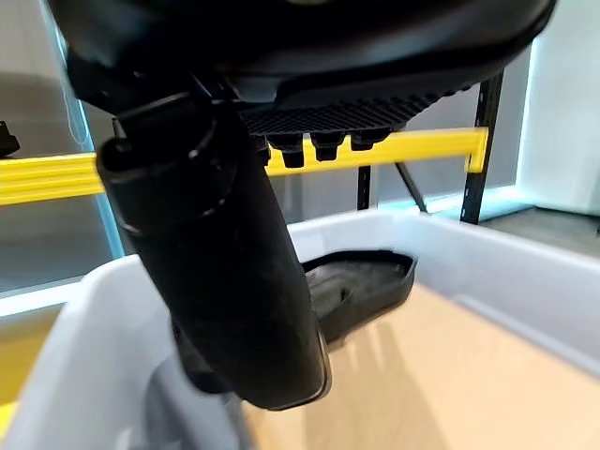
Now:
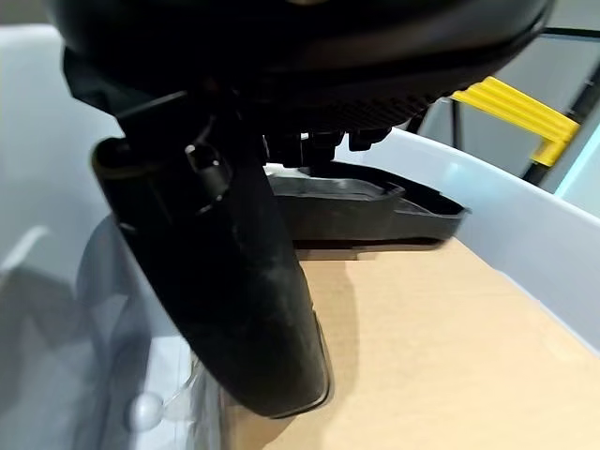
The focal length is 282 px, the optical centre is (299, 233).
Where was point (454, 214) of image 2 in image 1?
[407, 270]
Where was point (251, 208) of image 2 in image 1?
on the gripper
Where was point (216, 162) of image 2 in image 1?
on the gripper
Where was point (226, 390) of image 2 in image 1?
on the gripper
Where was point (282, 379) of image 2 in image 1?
on the gripper
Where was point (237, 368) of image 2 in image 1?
on the gripper
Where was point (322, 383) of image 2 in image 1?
on the gripper
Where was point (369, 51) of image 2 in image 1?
on the gripper
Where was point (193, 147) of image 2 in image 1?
on the gripper
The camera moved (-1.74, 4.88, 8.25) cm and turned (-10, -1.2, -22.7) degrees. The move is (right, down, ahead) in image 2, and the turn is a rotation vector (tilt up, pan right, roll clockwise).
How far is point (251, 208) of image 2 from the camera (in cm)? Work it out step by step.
Same point in image 1: it moves with the camera, so can't triangulate
Estimated depth ~ 6.3 cm
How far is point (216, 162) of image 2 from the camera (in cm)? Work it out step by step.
Same point in image 1: it moves with the camera, so can't triangulate
Estimated depth ~ 5.6 cm
